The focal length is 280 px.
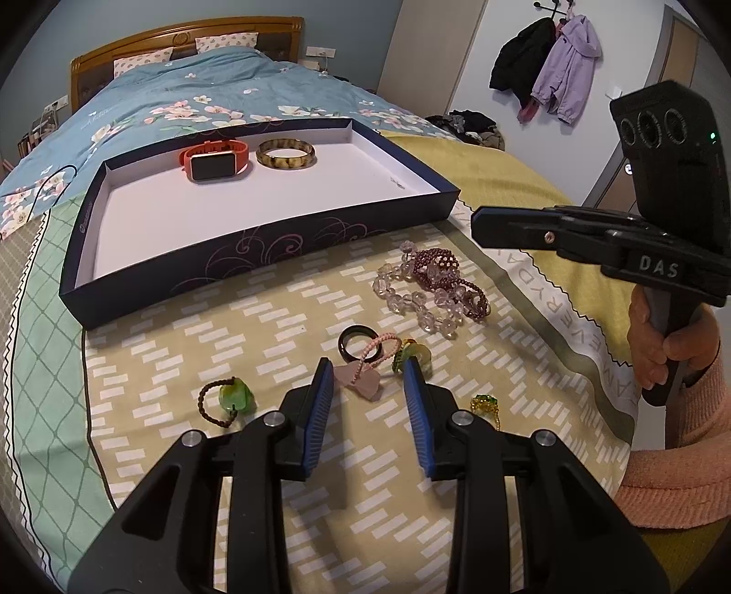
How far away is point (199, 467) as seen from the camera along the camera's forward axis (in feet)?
0.17

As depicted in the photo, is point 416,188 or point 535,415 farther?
point 416,188

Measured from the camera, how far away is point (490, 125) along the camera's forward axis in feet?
4.61

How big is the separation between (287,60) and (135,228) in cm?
223.5

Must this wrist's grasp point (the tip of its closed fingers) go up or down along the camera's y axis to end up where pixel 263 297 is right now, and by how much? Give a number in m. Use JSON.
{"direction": "up", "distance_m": 0.033}

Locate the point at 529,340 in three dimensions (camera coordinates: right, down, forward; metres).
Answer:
(0.114, 0.033, 0.174)

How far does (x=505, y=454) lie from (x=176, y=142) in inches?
13.21

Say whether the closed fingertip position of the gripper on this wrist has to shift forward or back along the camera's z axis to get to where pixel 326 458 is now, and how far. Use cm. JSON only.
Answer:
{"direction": "back", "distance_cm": 2.7}

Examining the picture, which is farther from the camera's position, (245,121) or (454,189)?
(245,121)

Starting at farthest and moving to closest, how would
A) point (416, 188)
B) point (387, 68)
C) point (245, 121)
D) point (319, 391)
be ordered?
1. point (387, 68)
2. point (245, 121)
3. point (416, 188)
4. point (319, 391)

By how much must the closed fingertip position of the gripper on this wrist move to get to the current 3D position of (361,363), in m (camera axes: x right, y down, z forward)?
(-0.003, -0.001, 0.003)

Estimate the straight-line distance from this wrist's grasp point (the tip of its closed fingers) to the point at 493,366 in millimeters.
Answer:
79

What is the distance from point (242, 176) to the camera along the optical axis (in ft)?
0.73

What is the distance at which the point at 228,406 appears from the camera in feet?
0.33

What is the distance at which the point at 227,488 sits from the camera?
84 millimetres

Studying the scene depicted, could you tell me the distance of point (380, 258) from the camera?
0.19 meters

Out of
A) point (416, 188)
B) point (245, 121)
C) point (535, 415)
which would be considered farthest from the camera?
point (245, 121)

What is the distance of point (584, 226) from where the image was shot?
0.315 ft

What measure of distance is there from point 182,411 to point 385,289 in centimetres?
13.3

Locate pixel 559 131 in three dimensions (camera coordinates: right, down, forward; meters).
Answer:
(1.090, -0.925, 1.122)

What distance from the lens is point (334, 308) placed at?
0.16m

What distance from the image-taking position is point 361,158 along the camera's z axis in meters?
0.29

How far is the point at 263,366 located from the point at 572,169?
1744 mm

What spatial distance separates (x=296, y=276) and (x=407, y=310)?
0.07 meters

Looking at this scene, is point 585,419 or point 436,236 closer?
point 585,419

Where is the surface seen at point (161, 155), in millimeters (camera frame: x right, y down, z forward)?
(-207, -139, 198)

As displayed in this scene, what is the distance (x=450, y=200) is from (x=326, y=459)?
213 millimetres
